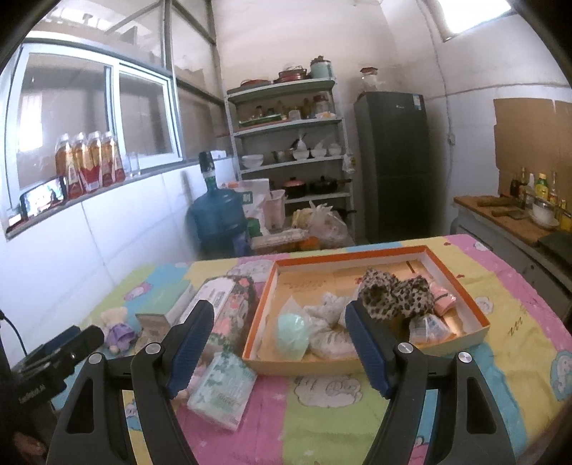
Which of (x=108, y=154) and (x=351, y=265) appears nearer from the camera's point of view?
(x=351, y=265)

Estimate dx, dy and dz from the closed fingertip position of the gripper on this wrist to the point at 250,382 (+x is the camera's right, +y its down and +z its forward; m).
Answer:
(-0.034, 0.109, 0.069)

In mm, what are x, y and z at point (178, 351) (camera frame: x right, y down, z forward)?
(-39, 40, 70)

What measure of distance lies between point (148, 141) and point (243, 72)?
1.600 metres

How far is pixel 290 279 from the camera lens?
0.395 meters

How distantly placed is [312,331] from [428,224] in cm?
206.5

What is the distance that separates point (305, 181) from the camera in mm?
2094

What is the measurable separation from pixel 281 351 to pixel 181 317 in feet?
0.446

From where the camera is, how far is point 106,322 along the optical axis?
28.6 cm

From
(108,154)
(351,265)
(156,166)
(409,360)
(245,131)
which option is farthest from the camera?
(245,131)

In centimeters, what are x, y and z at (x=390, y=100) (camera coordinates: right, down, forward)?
(87.5, -115.2, 132.4)

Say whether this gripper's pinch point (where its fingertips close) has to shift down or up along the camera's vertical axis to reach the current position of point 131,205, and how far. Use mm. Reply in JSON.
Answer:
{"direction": "up", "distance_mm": 170}

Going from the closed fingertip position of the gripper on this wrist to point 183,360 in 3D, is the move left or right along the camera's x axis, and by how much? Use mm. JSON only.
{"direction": "left", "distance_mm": 39}

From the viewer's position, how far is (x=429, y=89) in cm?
129.9

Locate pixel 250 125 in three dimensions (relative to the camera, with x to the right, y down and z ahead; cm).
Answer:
(-27.3, -105.4, 173.4)

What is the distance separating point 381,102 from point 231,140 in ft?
4.625

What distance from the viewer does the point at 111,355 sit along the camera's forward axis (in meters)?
0.253

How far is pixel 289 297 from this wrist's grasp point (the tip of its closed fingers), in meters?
0.229

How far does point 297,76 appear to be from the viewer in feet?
5.076

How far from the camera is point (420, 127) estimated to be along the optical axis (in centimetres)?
137.2

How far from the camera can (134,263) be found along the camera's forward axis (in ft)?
1.989

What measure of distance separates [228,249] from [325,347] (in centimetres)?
87.3

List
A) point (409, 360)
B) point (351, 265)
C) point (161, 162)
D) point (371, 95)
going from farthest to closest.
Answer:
point (371, 95), point (161, 162), point (351, 265), point (409, 360)

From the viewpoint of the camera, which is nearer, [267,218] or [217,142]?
[267,218]

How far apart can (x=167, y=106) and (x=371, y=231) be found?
6.551ft

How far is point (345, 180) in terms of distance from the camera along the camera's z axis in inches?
72.87

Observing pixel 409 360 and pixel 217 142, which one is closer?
pixel 409 360
